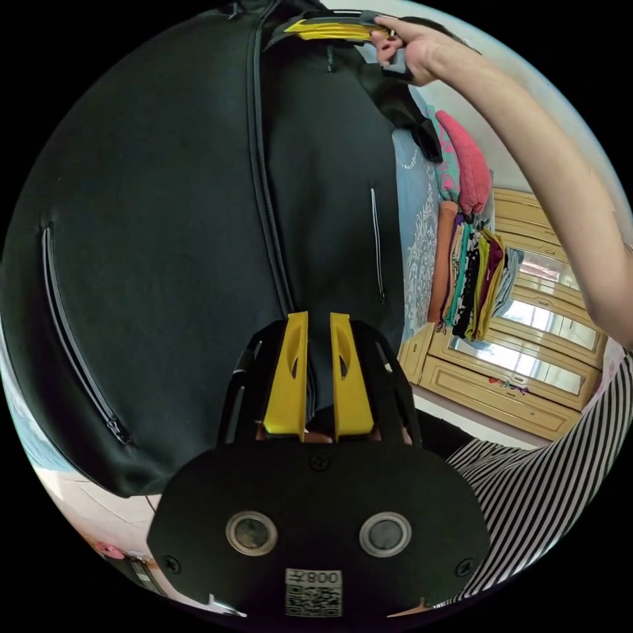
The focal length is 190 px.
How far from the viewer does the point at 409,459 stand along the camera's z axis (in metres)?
0.045

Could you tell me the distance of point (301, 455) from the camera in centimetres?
4.8

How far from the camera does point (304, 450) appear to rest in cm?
5.0

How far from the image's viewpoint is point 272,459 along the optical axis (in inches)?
1.82

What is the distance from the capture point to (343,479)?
0.138 feet

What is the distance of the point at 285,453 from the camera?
0.158 feet
